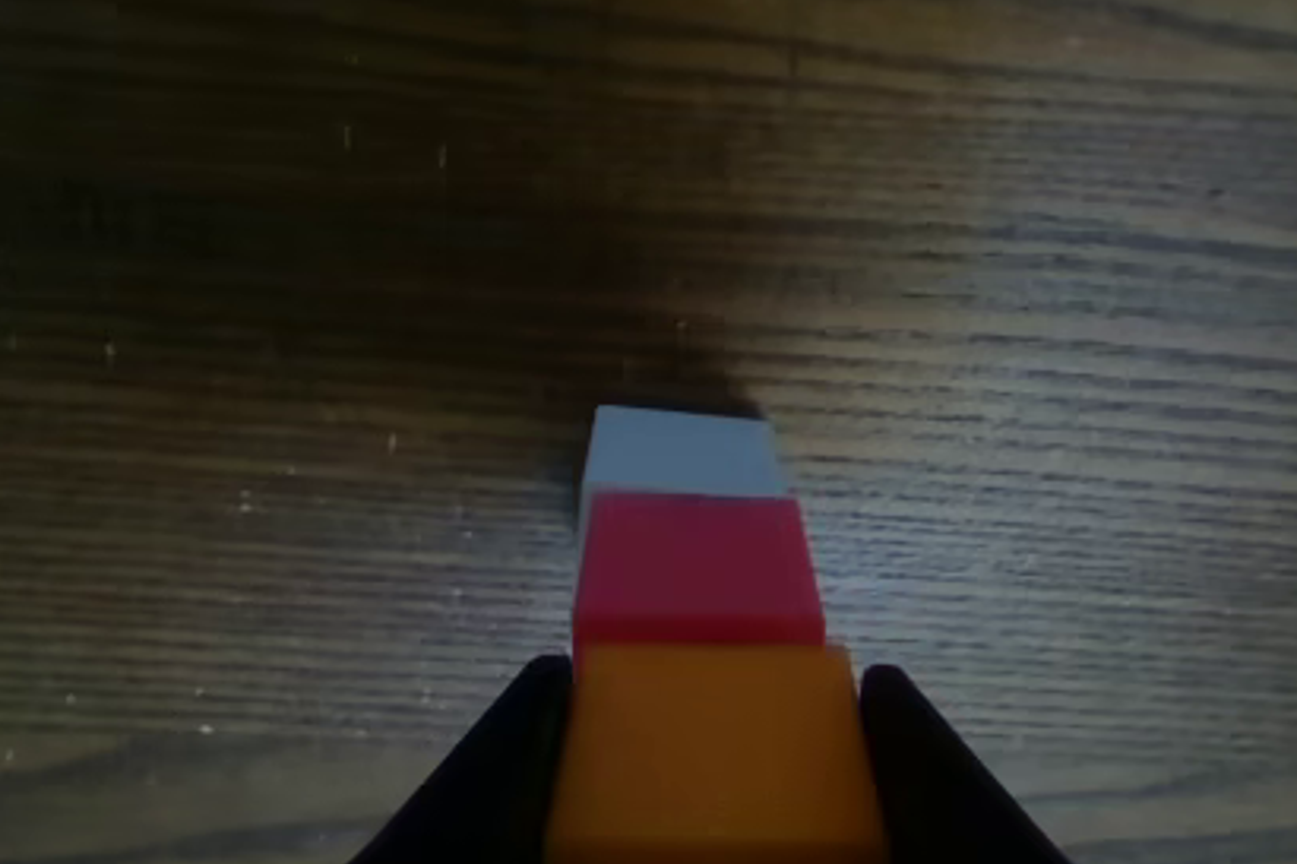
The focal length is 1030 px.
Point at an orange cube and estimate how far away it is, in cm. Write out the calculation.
Location: (713, 814)
Edge pixels: (558, 778), (871, 778)
Apparent span = 871 − 558 = 313 px
True span ≈ 2.5 cm
Distance from the camera = focal length × true span ÷ apparent span = 1030 × 2.5 ÷ 313 = 8.2 cm
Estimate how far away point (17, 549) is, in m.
0.15
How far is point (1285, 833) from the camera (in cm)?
17.9
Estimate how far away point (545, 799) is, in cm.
8.1
